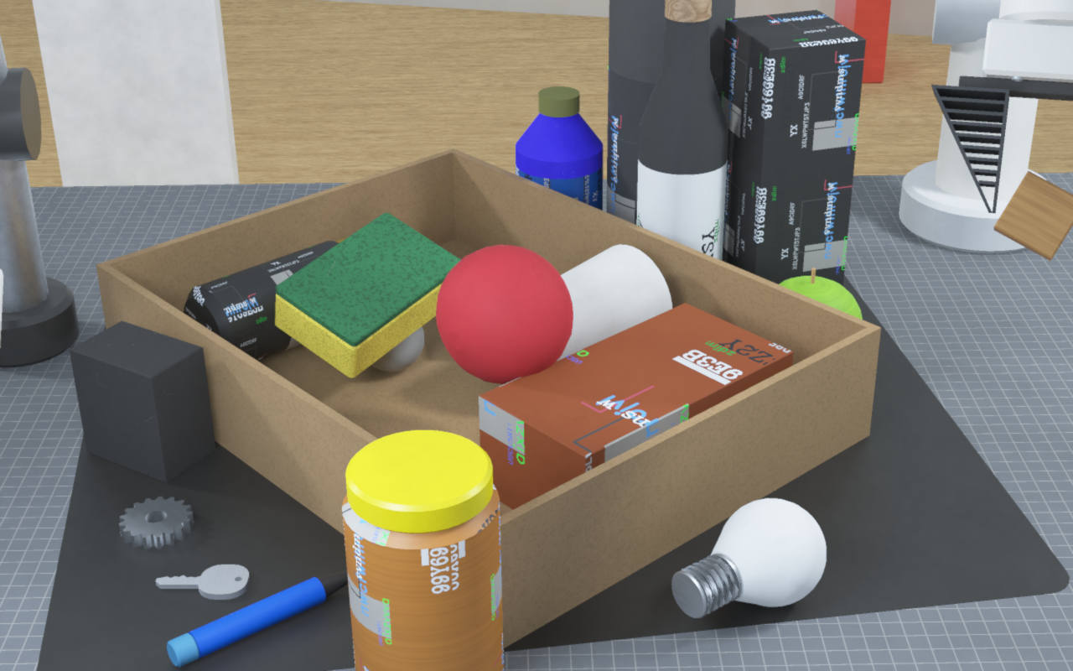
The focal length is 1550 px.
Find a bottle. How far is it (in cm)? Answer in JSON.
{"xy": [684, 137], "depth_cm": 101.8}
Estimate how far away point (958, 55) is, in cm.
115.8
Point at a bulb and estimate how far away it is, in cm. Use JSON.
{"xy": [756, 560], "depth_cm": 77.8}
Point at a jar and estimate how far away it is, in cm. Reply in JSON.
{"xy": [423, 554], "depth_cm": 68.2}
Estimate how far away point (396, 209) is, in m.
1.16
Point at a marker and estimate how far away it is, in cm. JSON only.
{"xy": [253, 618], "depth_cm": 78.7}
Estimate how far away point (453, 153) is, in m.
1.18
